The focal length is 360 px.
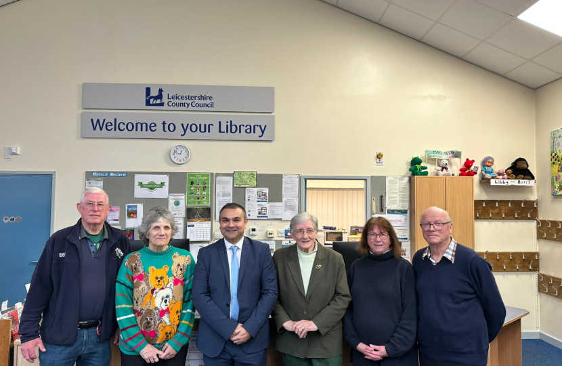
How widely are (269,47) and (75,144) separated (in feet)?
9.12

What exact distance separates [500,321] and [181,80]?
4256 mm

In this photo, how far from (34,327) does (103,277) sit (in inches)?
17.9

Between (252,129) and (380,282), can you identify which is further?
(252,129)

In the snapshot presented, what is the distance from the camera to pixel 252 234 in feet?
15.3

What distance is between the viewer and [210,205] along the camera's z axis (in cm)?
463

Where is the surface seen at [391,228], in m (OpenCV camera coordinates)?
(0.67, 0.28, 2.19)

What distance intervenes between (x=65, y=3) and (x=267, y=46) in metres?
2.67

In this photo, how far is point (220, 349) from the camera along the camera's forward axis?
2.03 meters

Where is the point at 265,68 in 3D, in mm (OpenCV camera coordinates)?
(-211, -1510, 4766)

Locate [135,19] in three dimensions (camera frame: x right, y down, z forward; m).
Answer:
(-1.91, -2.13, 4.71)

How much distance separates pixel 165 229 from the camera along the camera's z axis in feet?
6.84

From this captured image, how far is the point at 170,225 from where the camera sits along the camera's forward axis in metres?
2.13

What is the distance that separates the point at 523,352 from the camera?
4.20m

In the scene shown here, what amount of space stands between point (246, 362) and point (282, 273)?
1.76 ft

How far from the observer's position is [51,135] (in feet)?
14.9

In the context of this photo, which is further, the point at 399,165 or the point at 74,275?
the point at 399,165

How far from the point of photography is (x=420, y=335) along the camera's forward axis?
2070 millimetres

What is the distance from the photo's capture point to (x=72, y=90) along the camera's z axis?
460 centimetres

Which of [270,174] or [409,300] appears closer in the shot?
[409,300]

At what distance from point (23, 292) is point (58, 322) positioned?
315cm
